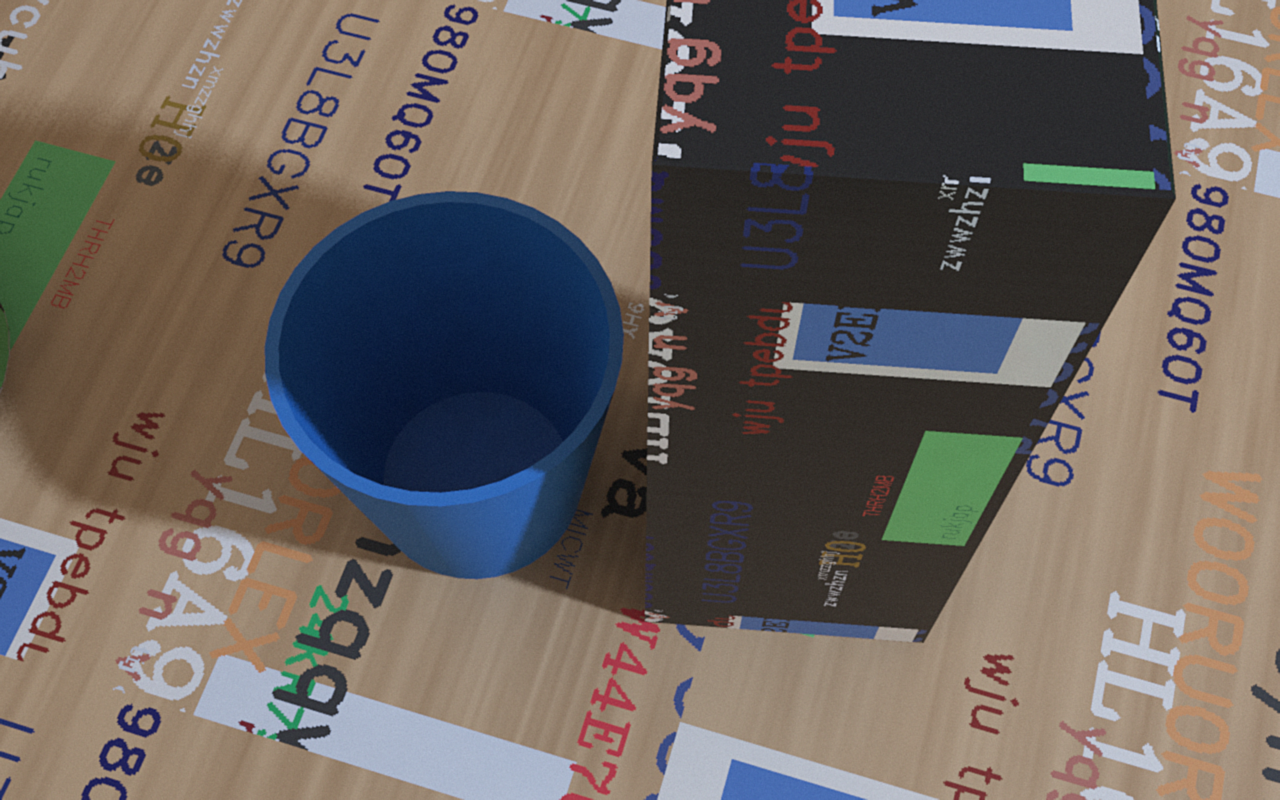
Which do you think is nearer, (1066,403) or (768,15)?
(768,15)

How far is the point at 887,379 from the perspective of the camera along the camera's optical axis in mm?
249

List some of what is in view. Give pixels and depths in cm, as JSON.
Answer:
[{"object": "cup", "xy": [450, 374], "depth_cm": 39.1}]

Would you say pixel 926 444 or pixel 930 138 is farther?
pixel 926 444

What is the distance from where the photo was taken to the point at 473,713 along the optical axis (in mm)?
365

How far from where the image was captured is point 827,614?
1.175 feet

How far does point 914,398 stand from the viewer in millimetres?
254

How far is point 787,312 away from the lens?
0.232 m

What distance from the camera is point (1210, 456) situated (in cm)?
39.5

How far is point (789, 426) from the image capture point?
0.268 metres

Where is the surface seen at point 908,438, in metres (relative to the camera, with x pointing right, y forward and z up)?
(0.048, 0.269, -0.007)

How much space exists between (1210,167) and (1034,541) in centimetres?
13.3

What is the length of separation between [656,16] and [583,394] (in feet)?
0.507

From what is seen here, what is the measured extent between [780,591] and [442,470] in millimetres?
97

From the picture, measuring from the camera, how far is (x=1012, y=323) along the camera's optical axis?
0.230 meters

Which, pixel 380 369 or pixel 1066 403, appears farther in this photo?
pixel 1066 403

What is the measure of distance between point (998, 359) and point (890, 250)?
0.121 ft

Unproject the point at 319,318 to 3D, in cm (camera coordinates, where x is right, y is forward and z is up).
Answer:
(-7.3, 34.1, 1.9)
